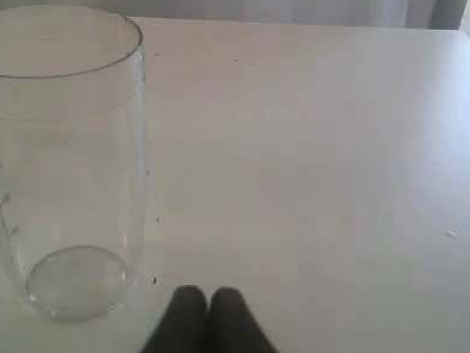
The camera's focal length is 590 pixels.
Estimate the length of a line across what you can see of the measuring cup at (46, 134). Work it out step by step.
Actual span ≈ 16.6 cm
Endpoints: (41, 7), (54, 318)
Span in the image = sqrt((54 - 41)^2 + (318 - 7)^2) = 311 px
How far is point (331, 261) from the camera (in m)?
0.382
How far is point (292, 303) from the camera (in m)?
0.351
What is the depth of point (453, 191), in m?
0.451
